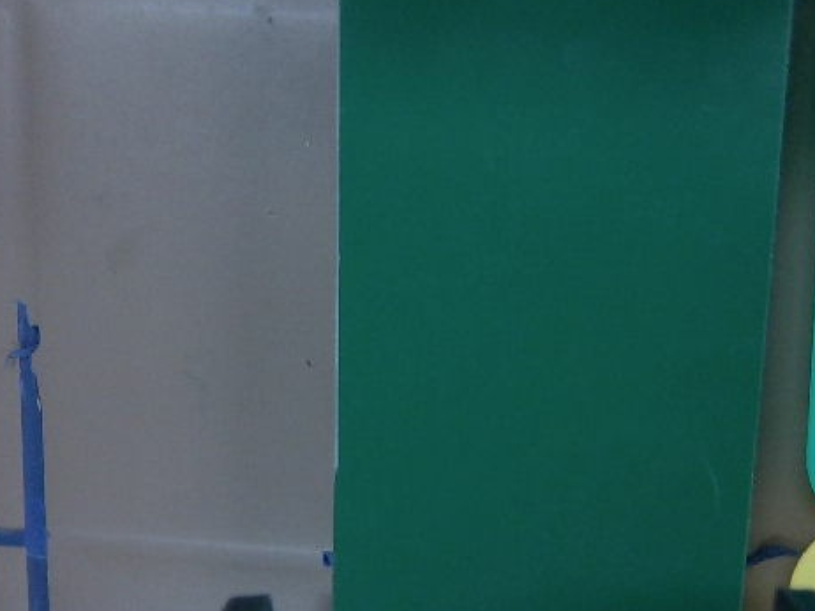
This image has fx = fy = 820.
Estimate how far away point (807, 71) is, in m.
0.330
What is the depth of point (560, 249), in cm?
27.8
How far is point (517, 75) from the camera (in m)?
0.270
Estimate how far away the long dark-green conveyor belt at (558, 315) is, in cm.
28.0
